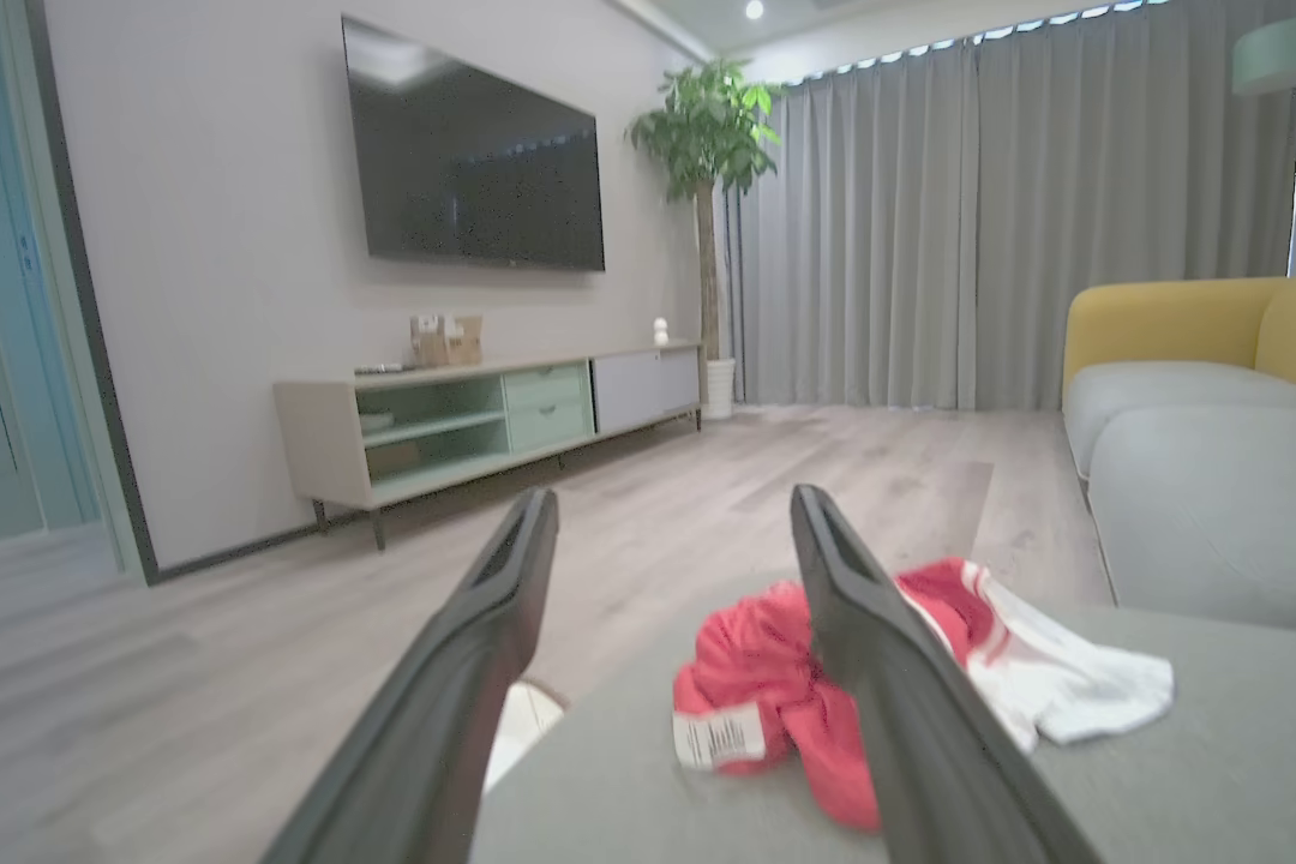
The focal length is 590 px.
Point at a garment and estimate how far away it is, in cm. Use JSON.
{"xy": [1067, 688], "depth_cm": 34.2}
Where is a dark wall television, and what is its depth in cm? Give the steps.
Position in the image: (474, 151)
Edge pixels: (466, 260), (478, 68)
Apparent size = √((478 - 466)² + (260 - 68)²) = 192 px
Physical size ≈ 71.8 cm
Depth = focal length · physical size / apparent size = 590 · 71.8 / 192 = 220.6 cm
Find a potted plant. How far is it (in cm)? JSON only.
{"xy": [703, 133], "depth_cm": 302.2}
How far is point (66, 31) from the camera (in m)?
1.280
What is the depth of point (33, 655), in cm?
121.3
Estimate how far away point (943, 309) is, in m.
3.412
